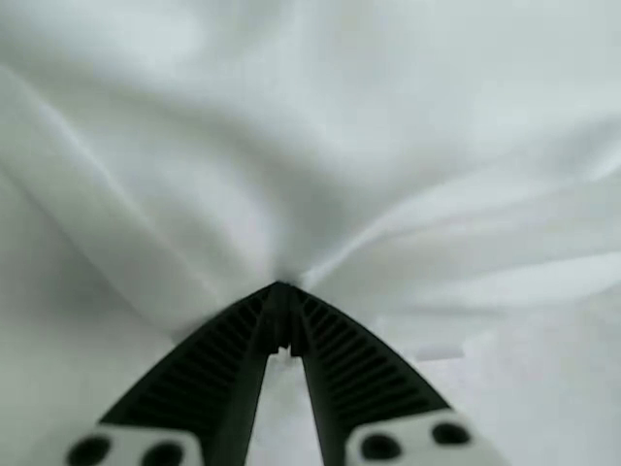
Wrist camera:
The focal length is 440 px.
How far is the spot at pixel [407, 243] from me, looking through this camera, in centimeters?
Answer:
around 15.0 cm
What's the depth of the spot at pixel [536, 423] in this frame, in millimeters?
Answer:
around 146 mm
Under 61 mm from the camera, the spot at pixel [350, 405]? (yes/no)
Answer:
no
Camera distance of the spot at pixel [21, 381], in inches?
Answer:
around 5.0 in
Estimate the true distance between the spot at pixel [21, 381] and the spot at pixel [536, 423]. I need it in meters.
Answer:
around 0.161 m
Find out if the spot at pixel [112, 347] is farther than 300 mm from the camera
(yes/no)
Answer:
no
